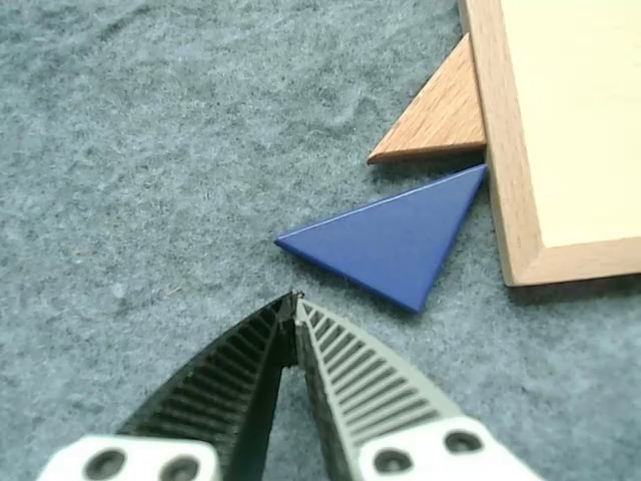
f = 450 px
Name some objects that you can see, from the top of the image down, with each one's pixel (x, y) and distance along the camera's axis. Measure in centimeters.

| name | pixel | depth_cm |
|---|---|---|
| wooden triangle block | [446, 116] | 13.2 |
| blue triangle block | [395, 248] | 13.0 |

